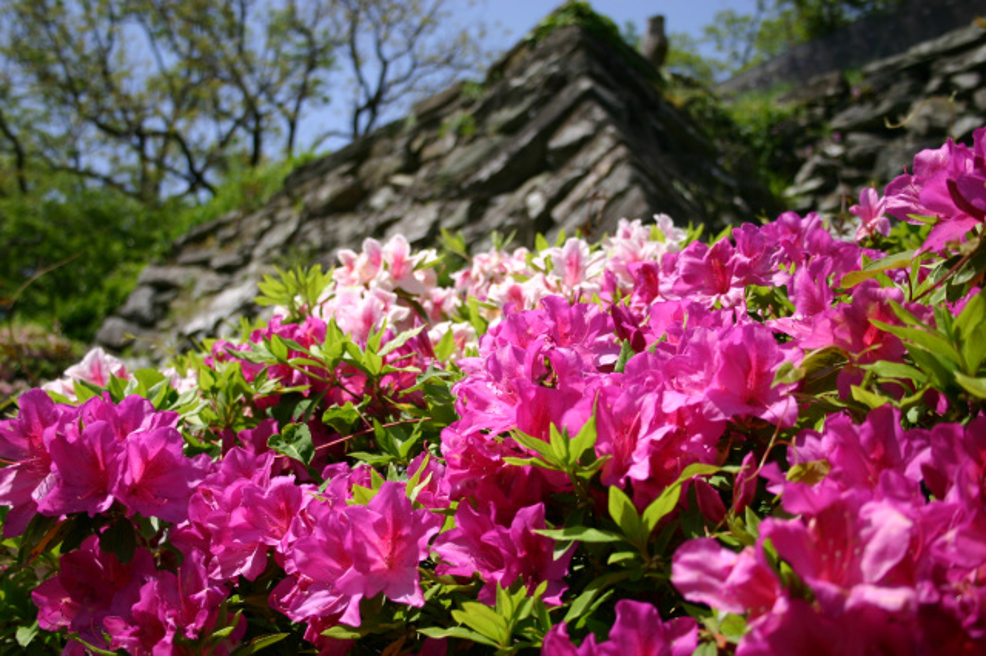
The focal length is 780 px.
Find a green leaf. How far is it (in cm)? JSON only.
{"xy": [922, 339], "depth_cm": 42.3}
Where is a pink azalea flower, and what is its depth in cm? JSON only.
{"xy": [389, 545], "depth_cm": 45.1}
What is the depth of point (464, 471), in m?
0.472
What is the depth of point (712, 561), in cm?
39.4
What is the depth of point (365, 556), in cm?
44.7
